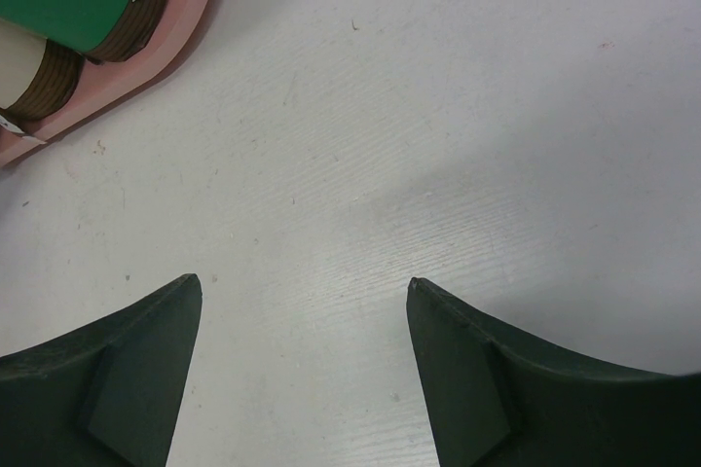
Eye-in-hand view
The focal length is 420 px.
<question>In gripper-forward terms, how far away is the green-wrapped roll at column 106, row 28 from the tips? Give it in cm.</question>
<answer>22.5 centimeters ahead.</answer>
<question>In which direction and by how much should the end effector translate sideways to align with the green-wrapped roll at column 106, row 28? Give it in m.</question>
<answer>Looks like 0.144 meters left.</answer>
